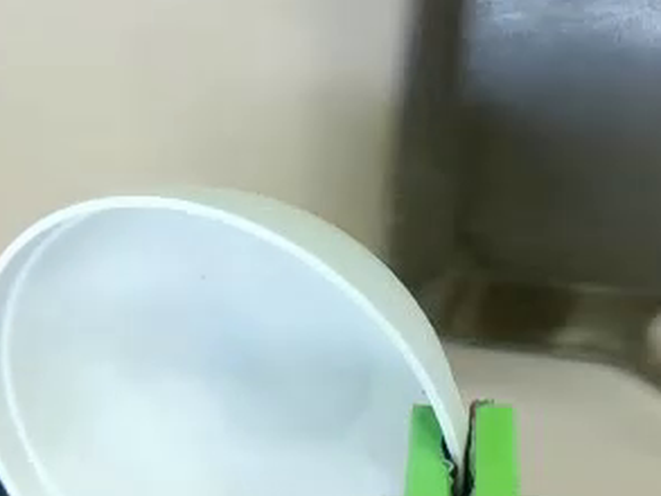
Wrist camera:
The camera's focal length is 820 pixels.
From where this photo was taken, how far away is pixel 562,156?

Roughly 28.4 cm

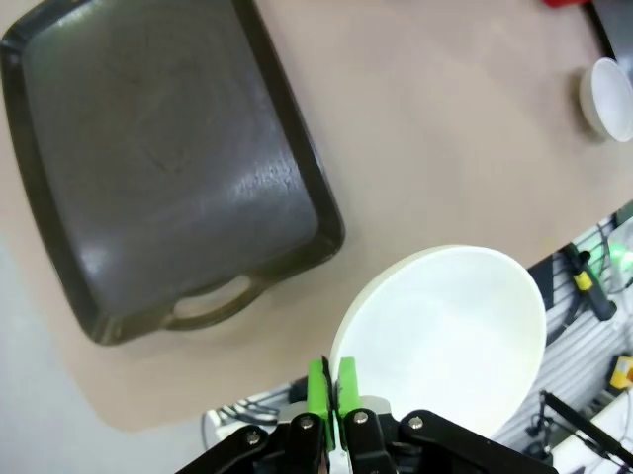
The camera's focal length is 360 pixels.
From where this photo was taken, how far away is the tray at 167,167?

Roughly 29.7 cm

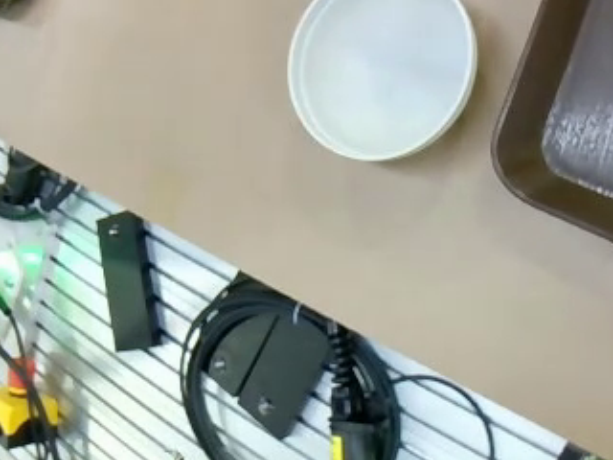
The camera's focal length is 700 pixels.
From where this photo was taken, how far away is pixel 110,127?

Roughly 55.0 cm

